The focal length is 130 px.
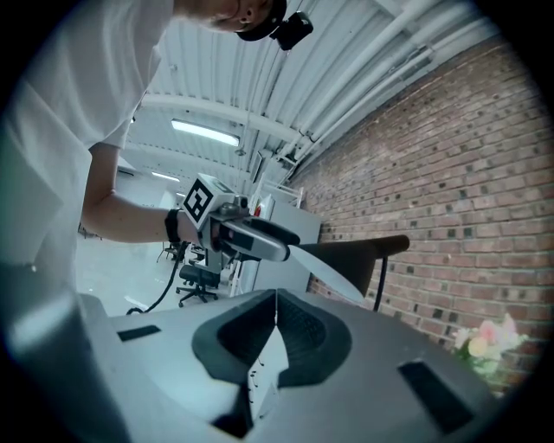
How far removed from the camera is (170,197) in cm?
475.4

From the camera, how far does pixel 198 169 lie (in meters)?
3.513

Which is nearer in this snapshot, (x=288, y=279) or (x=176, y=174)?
(x=288, y=279)

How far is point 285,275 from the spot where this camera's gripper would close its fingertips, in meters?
1.016

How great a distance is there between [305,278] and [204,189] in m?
1.138

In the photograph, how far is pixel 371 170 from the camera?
84.5cm

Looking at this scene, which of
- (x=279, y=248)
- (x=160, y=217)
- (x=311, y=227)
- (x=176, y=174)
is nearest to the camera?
(x=279, y=248)

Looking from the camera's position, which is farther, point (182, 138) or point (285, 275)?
point (182, 138)

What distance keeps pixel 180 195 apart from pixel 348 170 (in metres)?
6.463

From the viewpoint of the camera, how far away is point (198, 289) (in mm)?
1609

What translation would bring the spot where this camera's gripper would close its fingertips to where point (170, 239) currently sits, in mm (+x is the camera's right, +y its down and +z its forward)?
(-184, -18, 89)

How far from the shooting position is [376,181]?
2.578 ft

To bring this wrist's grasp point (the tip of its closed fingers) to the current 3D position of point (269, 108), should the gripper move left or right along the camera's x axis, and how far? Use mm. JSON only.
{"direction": "left", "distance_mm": 102}

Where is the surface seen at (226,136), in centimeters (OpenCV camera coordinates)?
(-74.7, -122.7, 165.1)

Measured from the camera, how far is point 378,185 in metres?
0.765

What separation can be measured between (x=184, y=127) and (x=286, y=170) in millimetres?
1868

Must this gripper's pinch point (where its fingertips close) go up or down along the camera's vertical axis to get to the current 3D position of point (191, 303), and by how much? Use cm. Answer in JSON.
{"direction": "down", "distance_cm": 109.8}

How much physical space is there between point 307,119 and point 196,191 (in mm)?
1547

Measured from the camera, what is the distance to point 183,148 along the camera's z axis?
258.4 centimetres

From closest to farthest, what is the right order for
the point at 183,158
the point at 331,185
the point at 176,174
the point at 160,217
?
1. the point at 160,217
2. the point at 331,185
3. the point at 183,158
4. the point at 176,174

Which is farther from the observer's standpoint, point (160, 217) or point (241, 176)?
point (241, 176)

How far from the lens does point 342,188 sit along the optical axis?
1.129m

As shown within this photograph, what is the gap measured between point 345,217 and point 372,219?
24.9 cm

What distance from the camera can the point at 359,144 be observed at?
40.06 inches

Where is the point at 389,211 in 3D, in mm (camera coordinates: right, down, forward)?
(690, -51, 654)

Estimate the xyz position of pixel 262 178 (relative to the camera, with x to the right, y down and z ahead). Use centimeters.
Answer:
(-19.0, -53.5, 164.2)

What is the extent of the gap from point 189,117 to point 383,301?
333.5 centimetres
